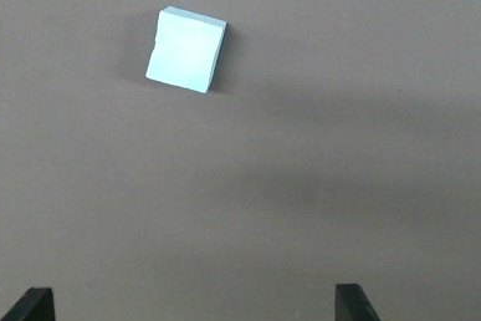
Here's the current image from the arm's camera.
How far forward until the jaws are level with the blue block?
Still 269 mm.
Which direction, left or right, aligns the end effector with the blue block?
Left, I think.
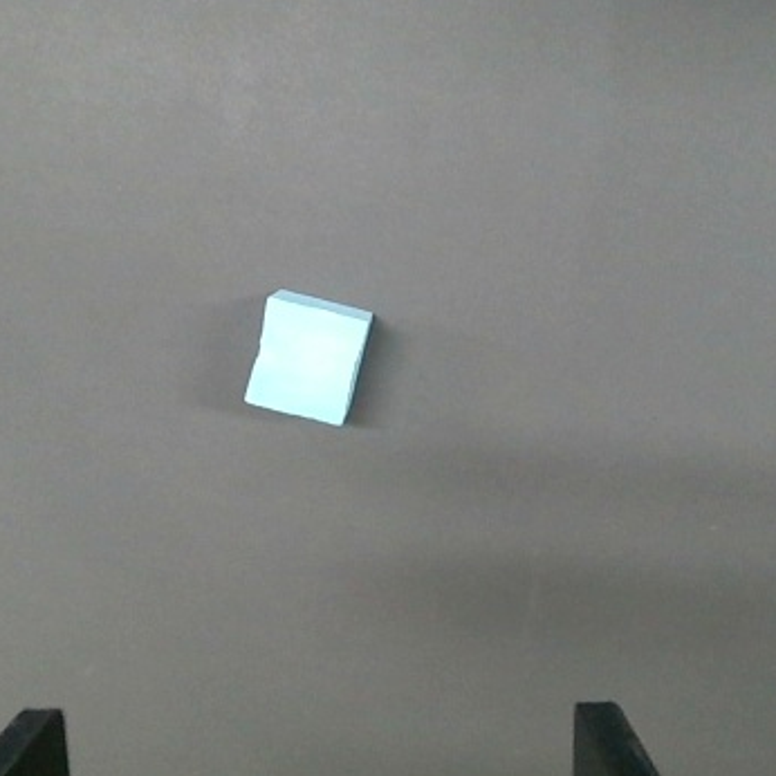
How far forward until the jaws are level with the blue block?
Still 324 mm.
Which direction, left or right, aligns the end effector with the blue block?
Left, I think.
